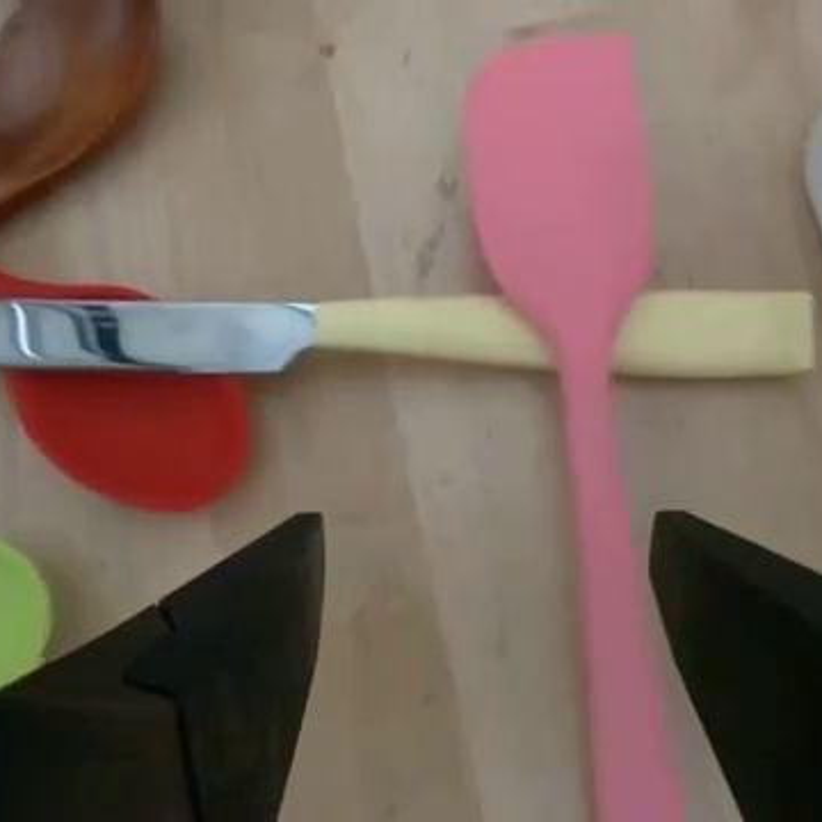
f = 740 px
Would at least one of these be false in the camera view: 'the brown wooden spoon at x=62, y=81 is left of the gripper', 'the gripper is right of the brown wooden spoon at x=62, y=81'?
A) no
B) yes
A)
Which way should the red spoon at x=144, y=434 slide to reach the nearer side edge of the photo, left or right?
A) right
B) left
B)
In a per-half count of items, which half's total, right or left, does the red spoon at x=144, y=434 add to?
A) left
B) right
A)
